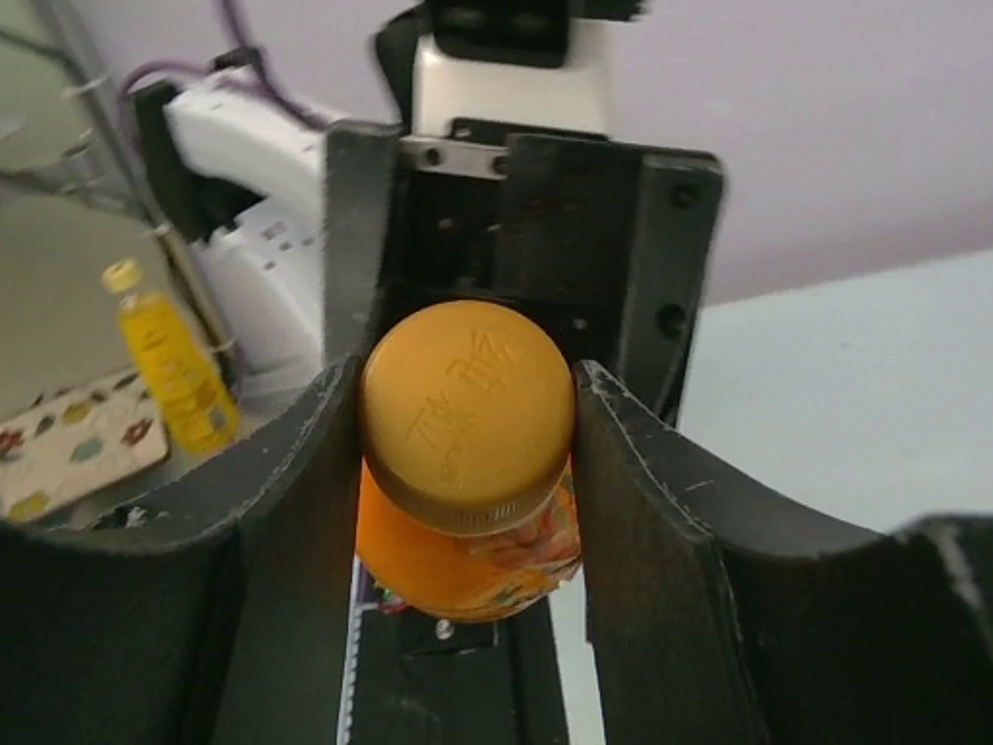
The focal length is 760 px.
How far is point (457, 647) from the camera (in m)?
0.56
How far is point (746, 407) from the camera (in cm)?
70.0
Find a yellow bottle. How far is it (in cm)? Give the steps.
Location: (179, 372)
Edges: (138, 370), (195, 342)
Apparent size = sqrt((195 - 138)^2 + (370 - 342)^2) = 64 px
Real size ≈ 6.1 cm
Depth = focal length * real size / apparent size = 760 * 6.1 / 64 = 72.4 cm
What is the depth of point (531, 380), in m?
0.13
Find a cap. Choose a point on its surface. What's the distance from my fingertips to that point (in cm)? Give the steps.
Where the fingertips would meet: at (470, 371), depth ≈ 14.9 cm
Cap: at (465, 386), depth ≈ 12.8 cm
Ahead = object depth - fingertip depth = 12.8 - 14.9 = -2.1 cm
Right of the fingertips ≈ -0.1 cm
Down from the fingertips ≈ 0.0 cm
Distance = sqrt(ahead^2 + right^2 + down^2) = sqrt((-2.1)^2 + (-0.1)^2 + 0.0^2) = 2.1 cm
